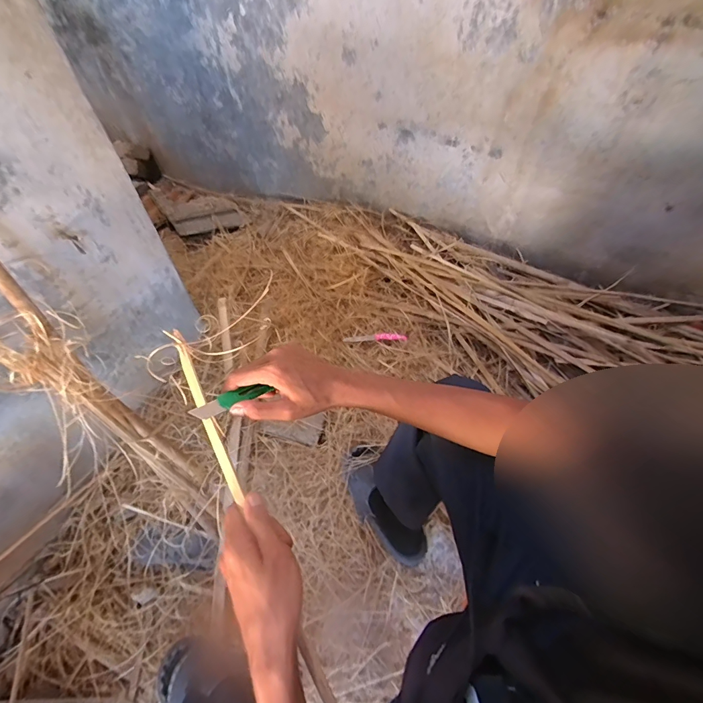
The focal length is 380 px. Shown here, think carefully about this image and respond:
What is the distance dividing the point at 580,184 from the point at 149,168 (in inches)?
65.35

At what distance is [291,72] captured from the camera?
115.7cm

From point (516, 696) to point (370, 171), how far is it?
4.423ft

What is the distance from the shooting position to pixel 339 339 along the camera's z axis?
112.8cm

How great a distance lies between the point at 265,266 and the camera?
1.311 m

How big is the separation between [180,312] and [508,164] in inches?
40.97

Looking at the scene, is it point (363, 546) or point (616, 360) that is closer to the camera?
point (363, 546)

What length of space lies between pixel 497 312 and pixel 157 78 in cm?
142.8

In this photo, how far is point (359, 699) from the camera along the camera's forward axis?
28.61 inches

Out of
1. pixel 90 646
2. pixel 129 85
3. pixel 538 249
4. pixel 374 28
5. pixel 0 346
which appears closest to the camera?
pixel 0 346

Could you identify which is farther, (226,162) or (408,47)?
(226,162)

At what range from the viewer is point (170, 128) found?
1.498 metres

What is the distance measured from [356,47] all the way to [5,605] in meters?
1.599

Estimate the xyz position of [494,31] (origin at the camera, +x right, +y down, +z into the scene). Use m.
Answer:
(0.346, -0.774, 0.930)

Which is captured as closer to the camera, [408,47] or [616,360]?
[408,47]

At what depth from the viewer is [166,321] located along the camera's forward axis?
1.023m

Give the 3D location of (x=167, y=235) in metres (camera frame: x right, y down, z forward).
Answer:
(-0.711, -0.447, 1.485)

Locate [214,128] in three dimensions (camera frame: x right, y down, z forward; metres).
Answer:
(-0.520, -0.849, 1.465)

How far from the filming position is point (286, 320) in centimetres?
119.0

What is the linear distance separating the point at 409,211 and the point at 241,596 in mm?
1302

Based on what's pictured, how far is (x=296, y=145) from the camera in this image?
135.1 cm

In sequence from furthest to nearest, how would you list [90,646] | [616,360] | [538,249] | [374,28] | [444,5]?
[538,249]
[616,360]
[374,28]
[444,5]
[90,646]

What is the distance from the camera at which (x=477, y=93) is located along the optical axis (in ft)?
3.677
